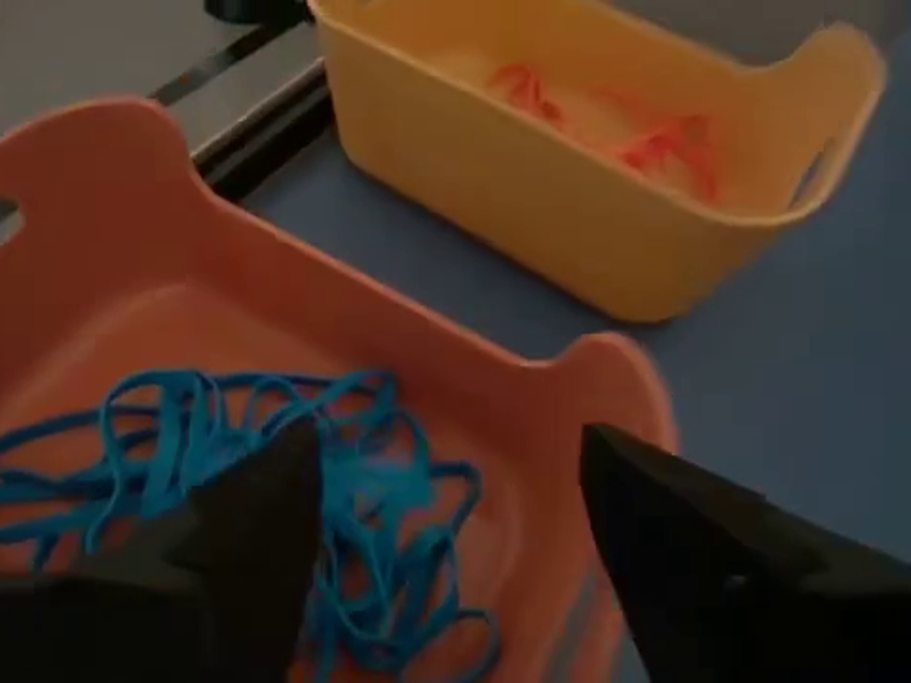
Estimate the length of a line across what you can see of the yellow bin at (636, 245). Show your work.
True span ≈ 19.1 cm
Edges: (341, 133), (837, 182)
Span in pixels = √((837 − 341)² + (182 − 133)²) = 498 px
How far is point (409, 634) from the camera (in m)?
0.183
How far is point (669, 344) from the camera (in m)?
0.256
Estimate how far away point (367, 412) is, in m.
0.217
